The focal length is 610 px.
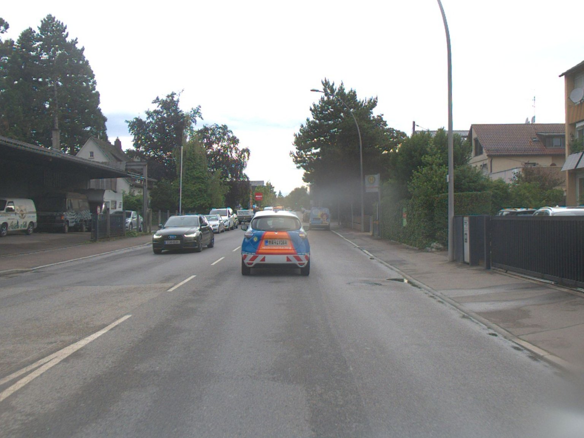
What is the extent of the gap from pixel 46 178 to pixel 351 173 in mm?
25293

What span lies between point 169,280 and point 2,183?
81.2 ft

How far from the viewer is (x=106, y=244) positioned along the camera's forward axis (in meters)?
29.2

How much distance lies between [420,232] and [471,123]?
45.8 m

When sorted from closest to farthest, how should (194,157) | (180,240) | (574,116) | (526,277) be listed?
1. (526,277)
2. (180,240)
3. (574,116)
4. (194,157)

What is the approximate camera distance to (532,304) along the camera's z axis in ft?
33.1

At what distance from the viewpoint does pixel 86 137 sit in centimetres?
6962

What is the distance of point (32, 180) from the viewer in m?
38.2

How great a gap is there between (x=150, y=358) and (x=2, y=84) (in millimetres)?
64158

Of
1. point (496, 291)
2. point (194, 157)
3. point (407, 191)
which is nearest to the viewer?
point (496, 291)

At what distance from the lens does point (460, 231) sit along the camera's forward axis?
1829 centimetres

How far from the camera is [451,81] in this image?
1842 centimetres

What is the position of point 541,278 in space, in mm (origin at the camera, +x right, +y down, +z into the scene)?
(5257, 1186, 12940)

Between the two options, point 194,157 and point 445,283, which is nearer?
point 445,283

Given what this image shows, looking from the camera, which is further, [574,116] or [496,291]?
[574,116]

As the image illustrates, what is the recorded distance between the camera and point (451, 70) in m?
18.4

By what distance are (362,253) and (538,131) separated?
156 feet

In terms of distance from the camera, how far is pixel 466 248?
1752cm

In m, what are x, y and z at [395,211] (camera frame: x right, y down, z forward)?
(5.01, -0.32, 29.68)

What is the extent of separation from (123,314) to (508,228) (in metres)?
9.63

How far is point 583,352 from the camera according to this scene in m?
6.63

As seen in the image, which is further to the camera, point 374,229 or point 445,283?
point 374,229

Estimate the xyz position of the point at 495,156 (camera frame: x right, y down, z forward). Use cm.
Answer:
(2038, -602, 6138)
